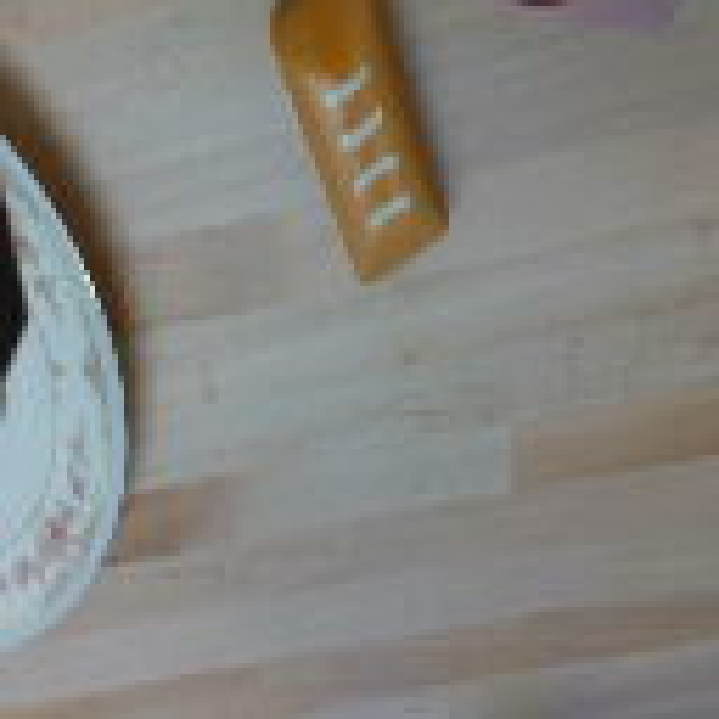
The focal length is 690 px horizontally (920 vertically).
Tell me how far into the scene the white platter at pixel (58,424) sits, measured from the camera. 37.8 centimetres
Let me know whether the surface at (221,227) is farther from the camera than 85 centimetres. No
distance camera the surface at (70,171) 33.3 centimetres
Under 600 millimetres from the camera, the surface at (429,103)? Yes
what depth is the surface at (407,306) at 36.0 centimetres
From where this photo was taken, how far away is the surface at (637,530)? 41.4 centimetres
